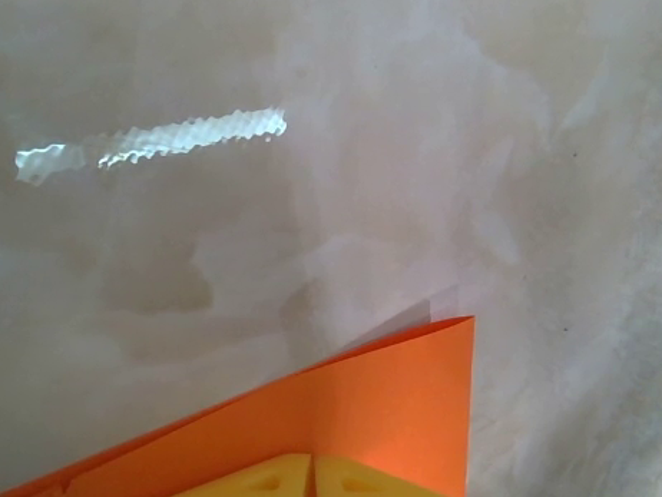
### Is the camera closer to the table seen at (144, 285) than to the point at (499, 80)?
yes

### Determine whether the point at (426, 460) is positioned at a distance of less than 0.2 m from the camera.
yes

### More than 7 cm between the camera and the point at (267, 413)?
yes

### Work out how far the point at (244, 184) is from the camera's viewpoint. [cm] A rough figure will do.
7 cm

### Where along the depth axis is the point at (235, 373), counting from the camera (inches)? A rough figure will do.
3 in

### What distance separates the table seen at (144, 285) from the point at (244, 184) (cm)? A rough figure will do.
2 cm

